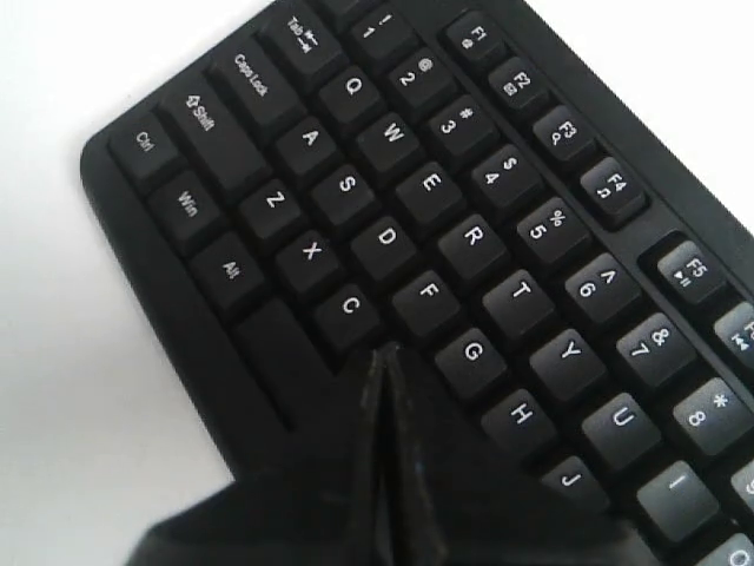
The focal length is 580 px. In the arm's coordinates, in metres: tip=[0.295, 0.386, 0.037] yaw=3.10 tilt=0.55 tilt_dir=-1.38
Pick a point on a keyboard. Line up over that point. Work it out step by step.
Keyboard: at (370, 173)
Going straight down, the gripper lands at: (395, 410)
Gap right in the picture ≈ -0.009 m
Gap up in the picture ≈ 0.065 m
Picture right, in the arm's axes = (cos(yaw), sin(yaw)) = (cos(3.10), sin(3.10)) = (-0.999, 0.042)
Picture up, in the arm's axes = (-sin(yaw), cos(yaw)) = (-0.042, -0.999)
Move = gap right * picture right + gap up * picture up = -0.009 * (-0.999, 0.042) + 0.065 * (-0.042, -0.999) = (0.006, -0.065) m
New position = tip + move = (0.295, 0.386) + (0.006, -0.065) = (0.301, 0.321) m
Distance to move = sqrt(0.006^2 + (-0.065)^2) = 0.065 m
Lined up already (within 0.02 m)? 0.065 >= 0.02, so no
